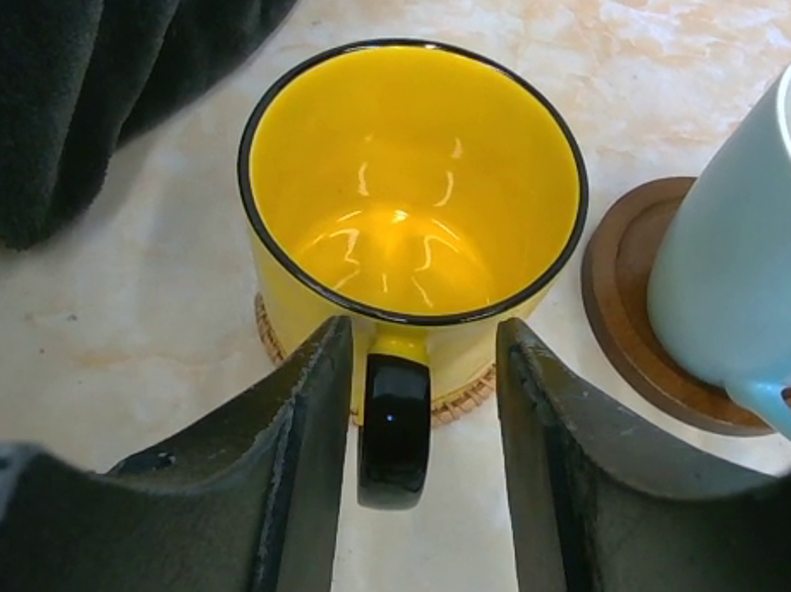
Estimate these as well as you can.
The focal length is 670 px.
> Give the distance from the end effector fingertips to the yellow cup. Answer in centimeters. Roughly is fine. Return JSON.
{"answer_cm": 8}
